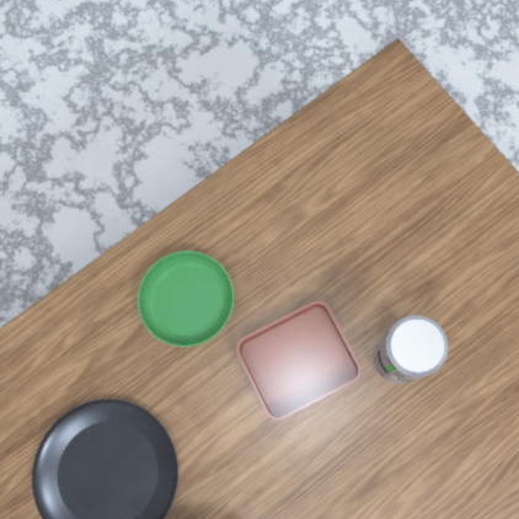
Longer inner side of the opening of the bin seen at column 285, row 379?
about 10.0 cm
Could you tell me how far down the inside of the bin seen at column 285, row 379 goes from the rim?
about 2.7 cm
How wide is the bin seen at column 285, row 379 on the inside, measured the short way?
about 8.6 cm
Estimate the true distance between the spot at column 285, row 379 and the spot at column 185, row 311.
about 12.9 cm
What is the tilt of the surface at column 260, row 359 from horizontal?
about 0°
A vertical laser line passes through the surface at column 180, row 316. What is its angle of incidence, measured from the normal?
about 0°
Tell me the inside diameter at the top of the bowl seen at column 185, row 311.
about 9.8 cm
